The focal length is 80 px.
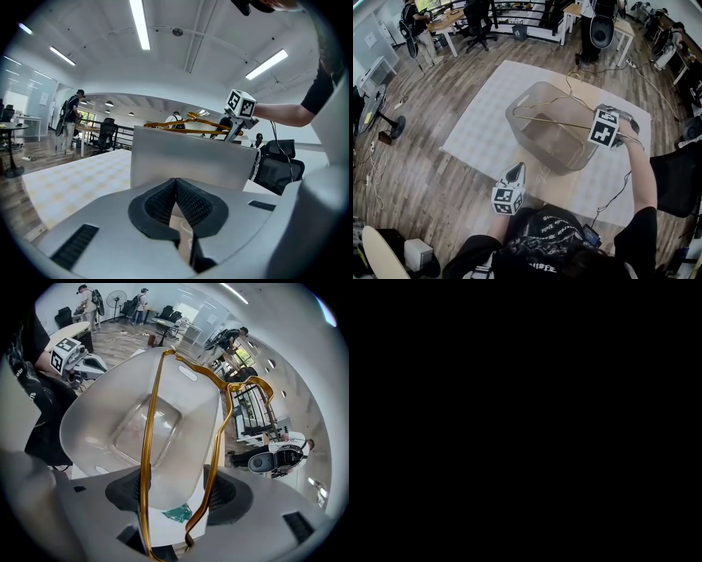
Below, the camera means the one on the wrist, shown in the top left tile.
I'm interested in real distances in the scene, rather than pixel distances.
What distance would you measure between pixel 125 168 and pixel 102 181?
0.18 m

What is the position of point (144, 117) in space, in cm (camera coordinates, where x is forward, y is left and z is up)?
(505.3, 196.4, 133.5)

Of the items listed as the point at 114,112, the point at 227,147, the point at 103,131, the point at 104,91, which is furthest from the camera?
the point at 114,112

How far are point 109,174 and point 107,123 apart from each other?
2255 mm

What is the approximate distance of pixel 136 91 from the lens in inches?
107.95

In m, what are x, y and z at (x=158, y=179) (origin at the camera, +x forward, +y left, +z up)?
(0.201, 0.043, -0.106)

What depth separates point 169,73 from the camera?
274.4 cm

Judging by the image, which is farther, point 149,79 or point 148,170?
point 149,79

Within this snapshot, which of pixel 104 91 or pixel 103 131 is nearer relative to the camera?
pixel 103 131

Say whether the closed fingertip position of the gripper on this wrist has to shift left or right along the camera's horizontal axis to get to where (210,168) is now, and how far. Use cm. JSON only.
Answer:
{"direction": "right", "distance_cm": 7.1}

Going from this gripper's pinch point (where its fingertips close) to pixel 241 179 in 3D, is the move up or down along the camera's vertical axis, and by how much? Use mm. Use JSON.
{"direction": "down", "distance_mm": 45}

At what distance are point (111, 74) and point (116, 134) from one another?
271.1 centimetres

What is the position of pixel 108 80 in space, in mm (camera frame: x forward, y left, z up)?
(2563, 2884, 2513)

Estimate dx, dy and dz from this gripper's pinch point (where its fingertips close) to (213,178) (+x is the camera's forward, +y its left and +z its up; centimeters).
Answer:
(5.9, -8.0, -3.7)

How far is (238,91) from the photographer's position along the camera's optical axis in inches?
8.15

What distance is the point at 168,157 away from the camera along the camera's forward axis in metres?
0.19

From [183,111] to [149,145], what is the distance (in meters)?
5.42

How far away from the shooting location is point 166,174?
0.639 feet

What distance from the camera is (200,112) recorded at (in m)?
4.88

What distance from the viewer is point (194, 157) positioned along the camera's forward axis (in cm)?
17.5

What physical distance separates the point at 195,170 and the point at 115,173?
1.367 ft

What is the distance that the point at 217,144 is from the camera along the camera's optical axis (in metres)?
0.16

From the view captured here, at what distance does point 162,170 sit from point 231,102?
0.30 metres

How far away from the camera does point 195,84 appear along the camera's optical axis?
286.2cm

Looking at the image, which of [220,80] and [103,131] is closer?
[103,131]

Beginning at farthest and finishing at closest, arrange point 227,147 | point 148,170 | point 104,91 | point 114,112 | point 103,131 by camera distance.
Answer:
point 114,112 → point 104,91 → point 103,131 → point 148,170 → point 227,147

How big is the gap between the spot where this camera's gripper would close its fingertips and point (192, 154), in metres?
0.07
